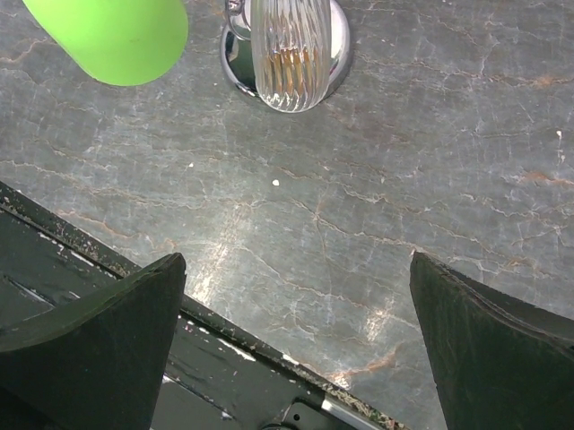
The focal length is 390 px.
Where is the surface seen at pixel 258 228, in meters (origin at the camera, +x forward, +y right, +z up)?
(0.410, -0.029, -0.015)

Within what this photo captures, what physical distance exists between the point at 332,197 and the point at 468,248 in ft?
0.47

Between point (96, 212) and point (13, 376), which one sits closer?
point (13, 376)

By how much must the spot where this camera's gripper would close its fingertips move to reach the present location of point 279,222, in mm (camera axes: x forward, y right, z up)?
(258, -11, 10)

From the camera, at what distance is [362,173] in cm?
39.9

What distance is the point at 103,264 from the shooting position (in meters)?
0.43

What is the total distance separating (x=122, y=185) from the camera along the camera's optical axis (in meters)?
0.44

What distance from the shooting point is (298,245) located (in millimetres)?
400

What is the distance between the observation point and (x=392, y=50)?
412mm

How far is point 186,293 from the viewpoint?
16.27 inches

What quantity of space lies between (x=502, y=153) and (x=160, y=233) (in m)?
0.37

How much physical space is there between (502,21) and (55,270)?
0.56 meters

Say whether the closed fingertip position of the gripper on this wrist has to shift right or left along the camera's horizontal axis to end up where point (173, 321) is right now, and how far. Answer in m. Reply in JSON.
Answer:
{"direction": "left", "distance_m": 0.044}

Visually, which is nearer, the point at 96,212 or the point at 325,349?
the point at 325,349

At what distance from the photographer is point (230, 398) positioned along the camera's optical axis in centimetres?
38.9

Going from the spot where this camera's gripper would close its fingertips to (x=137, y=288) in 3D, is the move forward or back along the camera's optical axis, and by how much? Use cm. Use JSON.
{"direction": "back", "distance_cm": 4.1}

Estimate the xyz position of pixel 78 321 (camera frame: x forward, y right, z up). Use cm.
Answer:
(8.4, -4.5, -2.3)

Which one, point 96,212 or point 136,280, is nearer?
point 136,280

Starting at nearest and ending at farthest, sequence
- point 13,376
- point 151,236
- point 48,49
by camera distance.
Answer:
point 13,376
point 151,236
point 48,49

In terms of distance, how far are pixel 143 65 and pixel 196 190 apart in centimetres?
19.1

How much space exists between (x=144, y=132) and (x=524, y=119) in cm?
40.7

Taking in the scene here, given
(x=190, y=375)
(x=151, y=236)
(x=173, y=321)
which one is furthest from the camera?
(x=151, y=236)

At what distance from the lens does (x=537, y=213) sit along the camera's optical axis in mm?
365

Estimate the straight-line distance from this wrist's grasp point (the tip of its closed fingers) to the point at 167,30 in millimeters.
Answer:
176

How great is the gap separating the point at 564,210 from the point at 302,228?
0.26 meters

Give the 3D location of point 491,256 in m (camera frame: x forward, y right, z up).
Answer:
(0.367, 0.199, -0.040)

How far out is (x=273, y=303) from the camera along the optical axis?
0.40 metres
